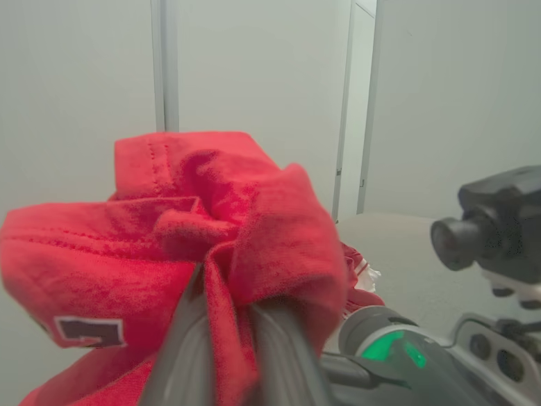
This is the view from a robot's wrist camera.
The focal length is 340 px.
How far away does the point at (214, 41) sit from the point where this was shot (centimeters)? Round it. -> 92 centimeters
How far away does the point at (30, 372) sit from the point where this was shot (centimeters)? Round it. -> 63 centimeters
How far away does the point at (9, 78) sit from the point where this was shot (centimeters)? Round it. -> 55 centimeters
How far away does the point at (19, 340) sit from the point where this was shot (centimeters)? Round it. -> 61 centimeters
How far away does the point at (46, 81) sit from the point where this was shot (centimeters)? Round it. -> 60 centimeters
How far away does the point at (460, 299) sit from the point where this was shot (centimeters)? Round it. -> 67 centimeters
